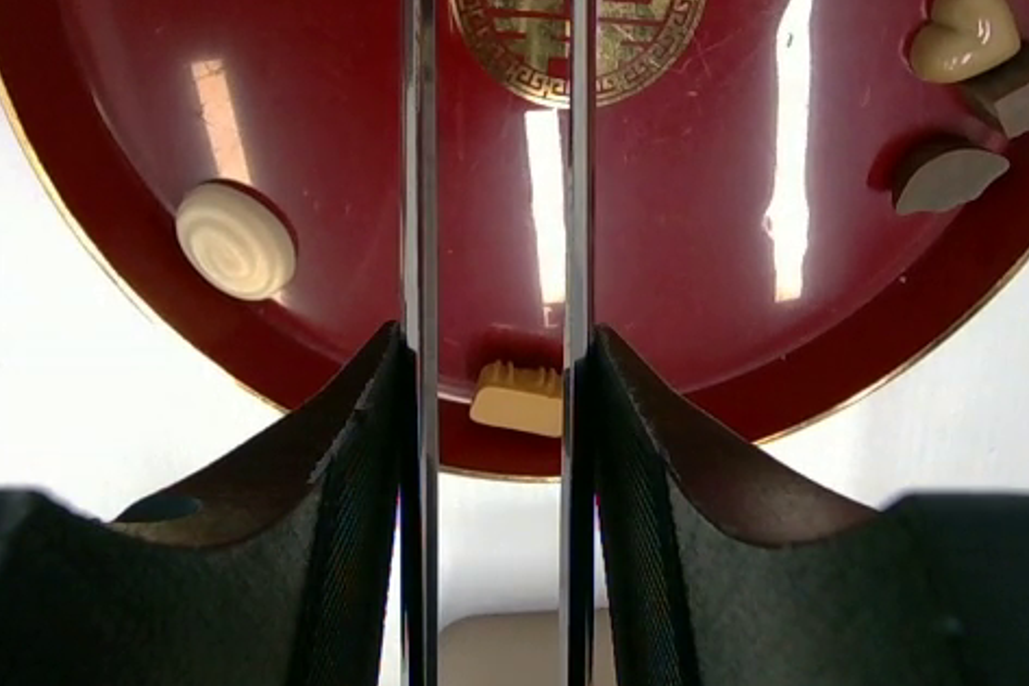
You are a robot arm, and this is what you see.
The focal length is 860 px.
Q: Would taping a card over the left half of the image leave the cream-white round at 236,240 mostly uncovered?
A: no
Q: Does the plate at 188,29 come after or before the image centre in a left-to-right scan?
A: before
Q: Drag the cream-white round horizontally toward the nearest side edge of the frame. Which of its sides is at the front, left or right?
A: left
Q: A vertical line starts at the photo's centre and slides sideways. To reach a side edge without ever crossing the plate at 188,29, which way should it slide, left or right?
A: right
